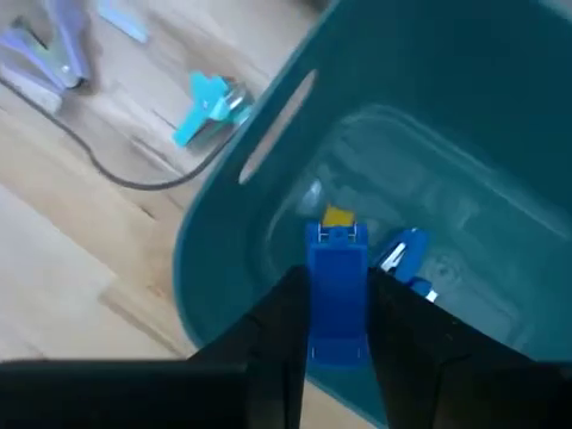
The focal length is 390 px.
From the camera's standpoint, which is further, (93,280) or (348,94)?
(93,280)

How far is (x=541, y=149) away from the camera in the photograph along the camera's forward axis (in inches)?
8.38

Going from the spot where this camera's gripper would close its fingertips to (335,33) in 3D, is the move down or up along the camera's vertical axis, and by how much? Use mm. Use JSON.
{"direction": "up", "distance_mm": 94}

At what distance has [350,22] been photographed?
162 mm

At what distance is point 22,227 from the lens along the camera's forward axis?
0.27m

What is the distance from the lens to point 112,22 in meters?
0.27

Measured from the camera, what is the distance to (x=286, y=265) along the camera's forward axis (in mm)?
257

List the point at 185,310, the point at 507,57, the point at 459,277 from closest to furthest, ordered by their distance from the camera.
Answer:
the point at 185,310 → the point at 507,57 → the point at 459,277

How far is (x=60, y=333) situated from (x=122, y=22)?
0.21 m

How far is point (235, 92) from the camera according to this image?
0.740 feet

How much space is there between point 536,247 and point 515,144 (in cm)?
8.0

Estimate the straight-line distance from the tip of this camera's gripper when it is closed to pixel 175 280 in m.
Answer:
0.07

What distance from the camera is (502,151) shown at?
236mm

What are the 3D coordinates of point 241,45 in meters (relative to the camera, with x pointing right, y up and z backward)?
(-0.031, 0.116, -0.269)

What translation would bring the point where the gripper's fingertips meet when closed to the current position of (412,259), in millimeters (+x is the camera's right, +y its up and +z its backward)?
(65, -9, -134)

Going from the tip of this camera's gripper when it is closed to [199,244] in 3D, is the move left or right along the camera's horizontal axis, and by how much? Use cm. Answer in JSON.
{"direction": "left", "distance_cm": 4.9}

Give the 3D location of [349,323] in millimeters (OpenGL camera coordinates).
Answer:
(17, -29, -102)

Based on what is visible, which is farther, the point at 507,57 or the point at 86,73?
the point at 86,73

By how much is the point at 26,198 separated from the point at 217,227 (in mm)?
169

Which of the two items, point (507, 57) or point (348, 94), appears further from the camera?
point (348, 94)

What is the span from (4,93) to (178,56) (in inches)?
4.71

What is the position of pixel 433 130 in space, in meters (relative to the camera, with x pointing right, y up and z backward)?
(0.098, 0.056, -0.254)

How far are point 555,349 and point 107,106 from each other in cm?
34.4

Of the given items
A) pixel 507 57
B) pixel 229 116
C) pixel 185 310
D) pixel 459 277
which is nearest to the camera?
pixel 185 310

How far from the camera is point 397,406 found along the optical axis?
7.7 centimetres

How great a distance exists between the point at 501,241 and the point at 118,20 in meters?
0.30

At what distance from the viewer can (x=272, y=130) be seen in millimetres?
186
